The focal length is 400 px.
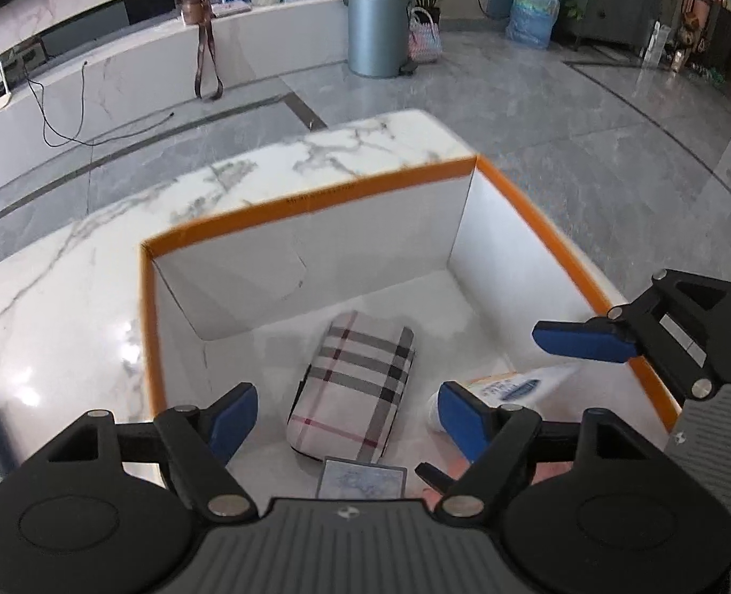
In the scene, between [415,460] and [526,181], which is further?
[526,181]

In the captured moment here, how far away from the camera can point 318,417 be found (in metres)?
0.229

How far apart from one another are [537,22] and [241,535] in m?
2.508

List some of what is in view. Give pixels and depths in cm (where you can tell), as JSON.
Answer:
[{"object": "marble table", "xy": [52, 286], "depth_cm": 30.4}, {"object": "grey bin", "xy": [377, 26], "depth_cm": 122.5}, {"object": "small printed card", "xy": [361, 478], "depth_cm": 18.9}, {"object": "blue label", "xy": [506, 390]}, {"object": "plaid case", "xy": [357, 392], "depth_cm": 23.9}]

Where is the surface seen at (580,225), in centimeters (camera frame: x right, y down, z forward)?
(57.9, -18.9, 95.0)

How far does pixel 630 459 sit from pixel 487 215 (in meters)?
0.203

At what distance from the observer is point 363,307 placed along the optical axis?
0.978 ft

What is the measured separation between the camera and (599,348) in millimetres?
143

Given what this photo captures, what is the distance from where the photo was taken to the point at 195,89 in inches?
50.04

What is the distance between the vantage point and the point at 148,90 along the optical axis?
45.90 inches

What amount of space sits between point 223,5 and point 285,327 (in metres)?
1.561

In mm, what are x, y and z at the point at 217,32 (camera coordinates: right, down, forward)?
(-527, -961, 1142)

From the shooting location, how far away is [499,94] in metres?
1.374

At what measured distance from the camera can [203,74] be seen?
1.239 m

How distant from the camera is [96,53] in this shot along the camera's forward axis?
1.021m

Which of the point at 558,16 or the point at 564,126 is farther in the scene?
the point at 558,16

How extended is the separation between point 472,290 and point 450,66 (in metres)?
1.598

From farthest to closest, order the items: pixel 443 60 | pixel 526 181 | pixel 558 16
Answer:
pixel 558 16 → pixel 443 60 → pixel 526 181
